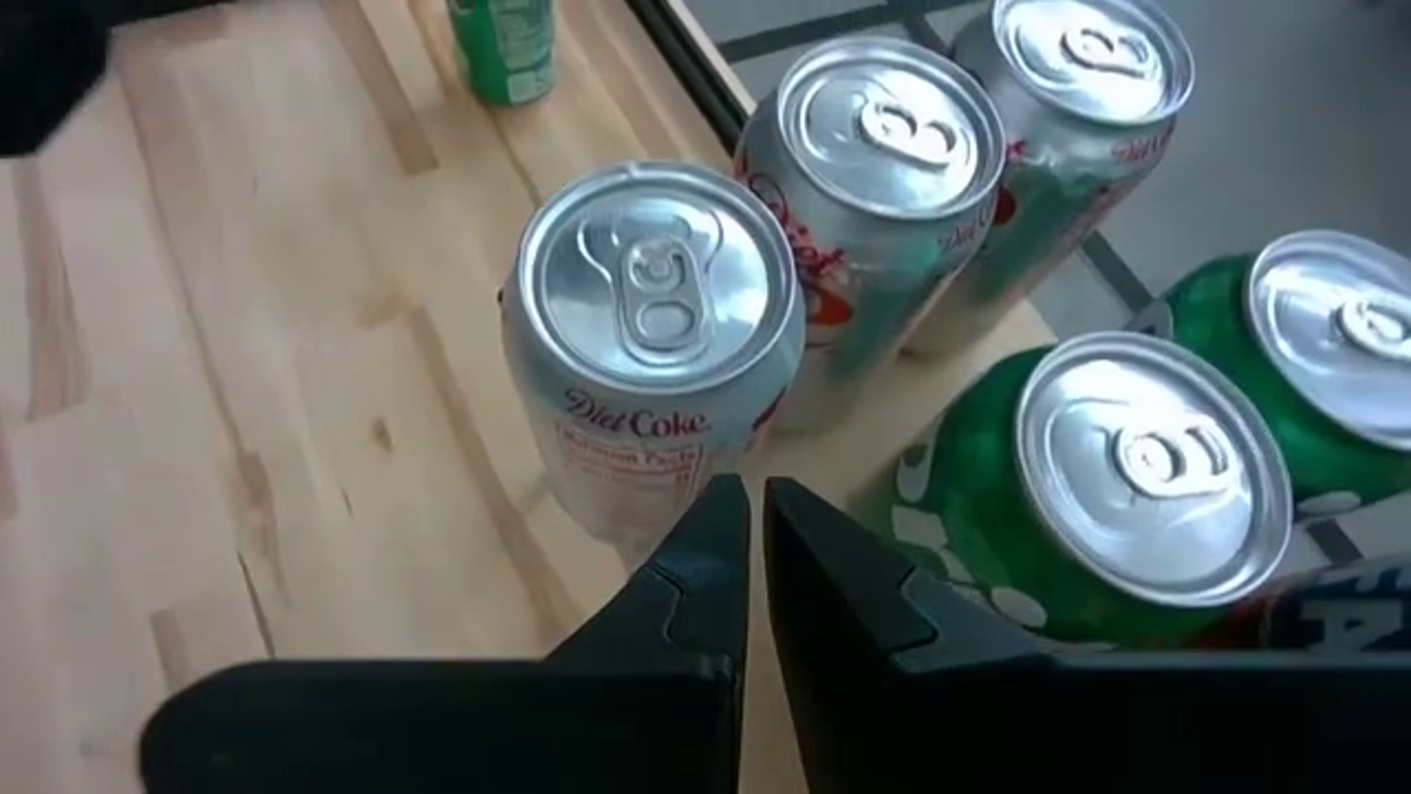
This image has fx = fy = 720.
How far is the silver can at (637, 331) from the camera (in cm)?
14.8
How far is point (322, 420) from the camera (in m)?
0.395
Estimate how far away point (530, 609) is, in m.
0.366
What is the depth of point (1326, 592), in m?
0.175
